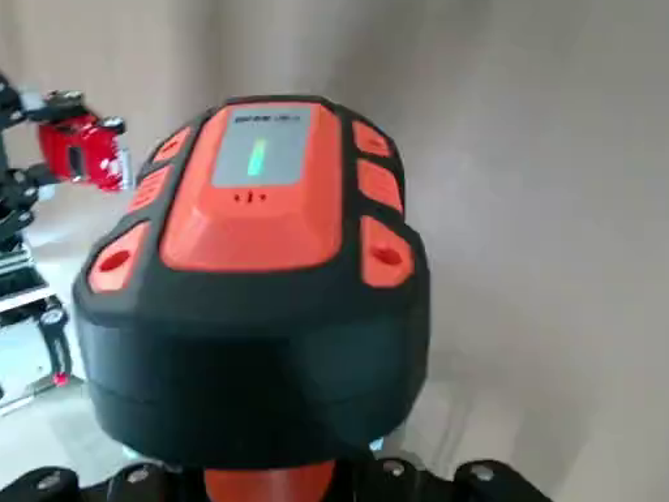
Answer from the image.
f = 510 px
### Give me the range from the camera to the surface at 194,339.
78 mm

### depth of the surface at 489,171
350 mm

### Estimate how far from the lens the surface at 367,314 is.
82 mm

### How far is the surface at 601,350 from me, looking through this camera?
333 mm

### Estimate, in the real 3D scene, the distance from the surface at 601,350 to the surface at 286,420.
311 mm

